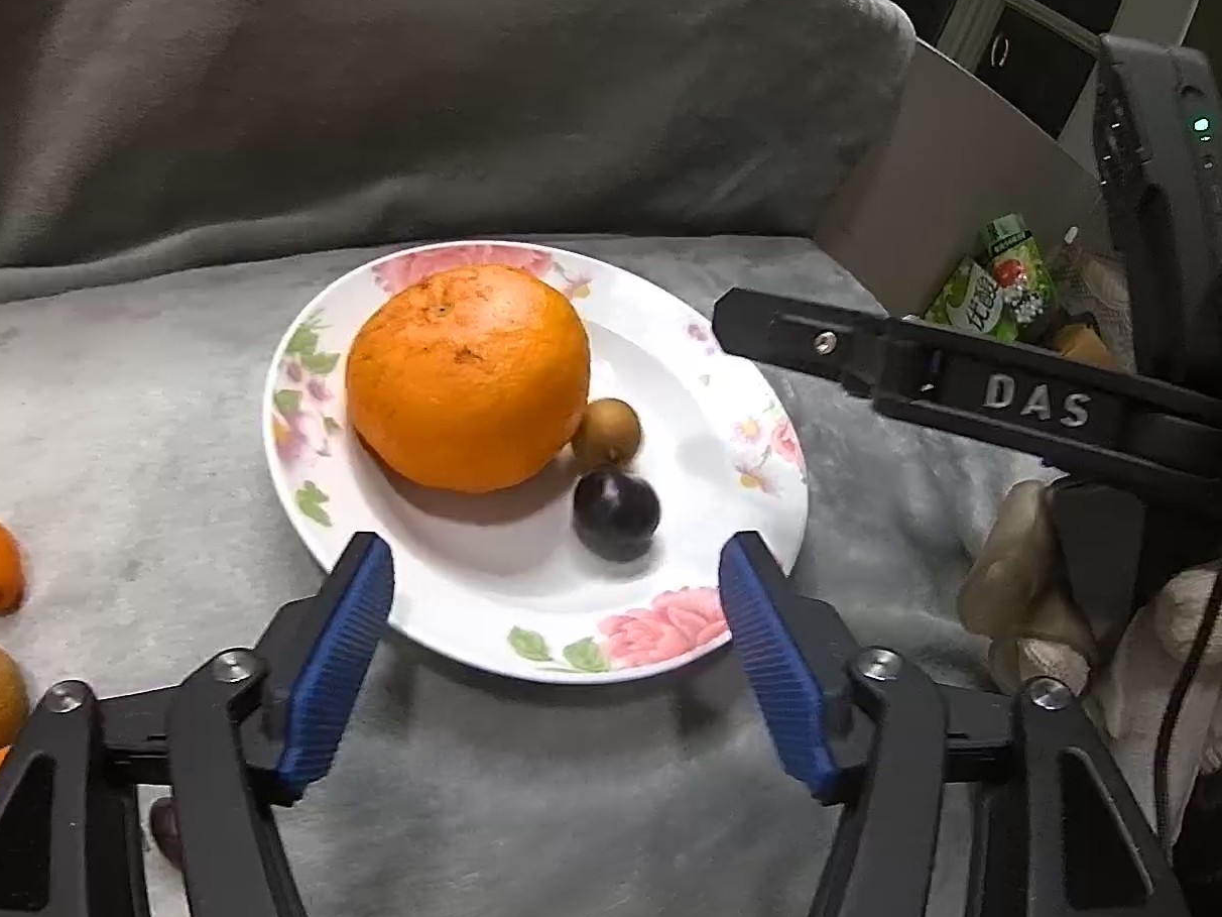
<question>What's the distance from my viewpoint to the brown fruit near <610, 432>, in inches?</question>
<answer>7.8</answer>
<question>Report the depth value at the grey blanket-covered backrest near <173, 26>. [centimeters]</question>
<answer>16.7</answer>
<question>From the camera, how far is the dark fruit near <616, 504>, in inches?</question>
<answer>7.0</answer>
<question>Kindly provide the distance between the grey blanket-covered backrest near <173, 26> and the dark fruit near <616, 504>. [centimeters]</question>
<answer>22.8</answer>
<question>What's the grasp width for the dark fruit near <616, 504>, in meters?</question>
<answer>0.026</answer>
